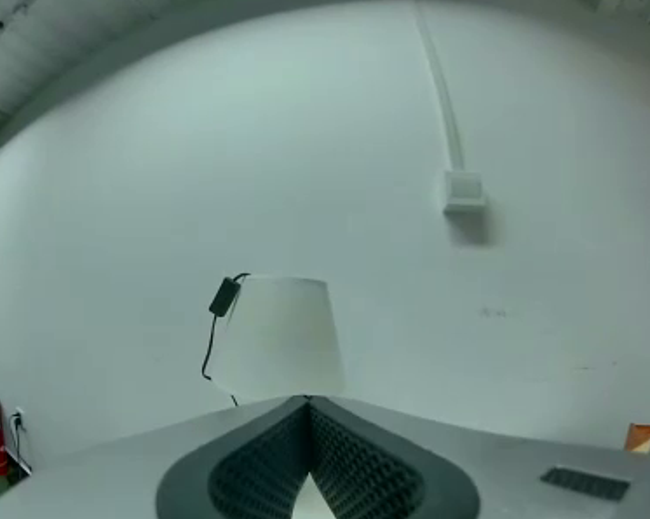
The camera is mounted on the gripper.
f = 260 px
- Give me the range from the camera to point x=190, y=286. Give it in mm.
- 653 mm
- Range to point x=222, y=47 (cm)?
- 82.7 cm
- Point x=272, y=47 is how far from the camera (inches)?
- 30.7 in
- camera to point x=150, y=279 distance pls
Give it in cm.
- 67.9 cm
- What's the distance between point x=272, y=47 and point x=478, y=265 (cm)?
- 94.9 cm
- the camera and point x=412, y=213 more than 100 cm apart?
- Nope
